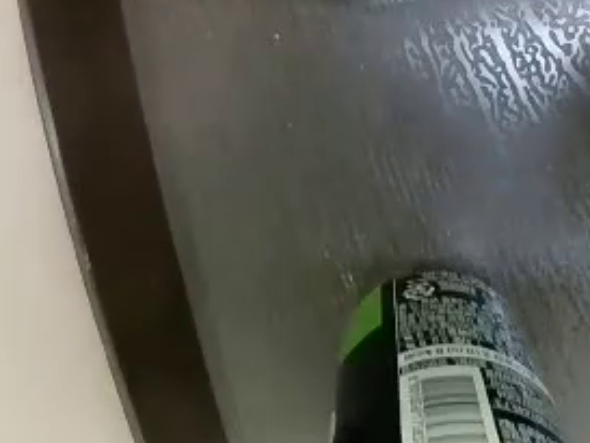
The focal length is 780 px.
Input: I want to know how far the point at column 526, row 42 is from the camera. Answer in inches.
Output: Approx. 7.7 inches
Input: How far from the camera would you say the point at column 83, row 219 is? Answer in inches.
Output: Approx. 7.8 inches
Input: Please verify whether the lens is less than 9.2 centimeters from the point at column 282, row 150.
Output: No
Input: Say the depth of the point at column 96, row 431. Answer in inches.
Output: Approx. 9.6 inches
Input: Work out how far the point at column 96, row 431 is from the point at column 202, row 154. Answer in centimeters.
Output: Approx. 9.9 centimeters
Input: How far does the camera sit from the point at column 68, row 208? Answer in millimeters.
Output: Approx. 195 millimeters
